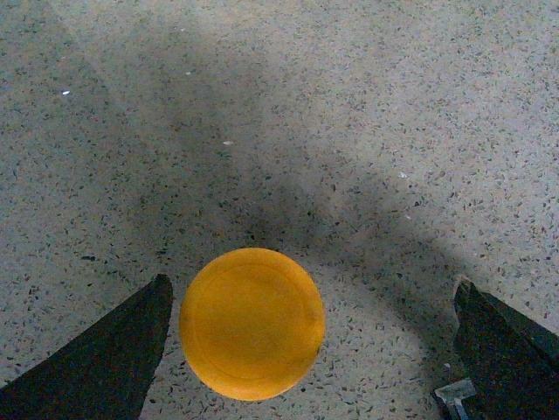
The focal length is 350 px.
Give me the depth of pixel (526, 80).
21.5 cm
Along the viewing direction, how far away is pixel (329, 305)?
16.3 cm
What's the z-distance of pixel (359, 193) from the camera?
18.5 cm
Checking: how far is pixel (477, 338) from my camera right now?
8.9 cm
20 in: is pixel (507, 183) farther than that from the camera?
no
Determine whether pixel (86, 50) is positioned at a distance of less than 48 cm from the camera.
yes
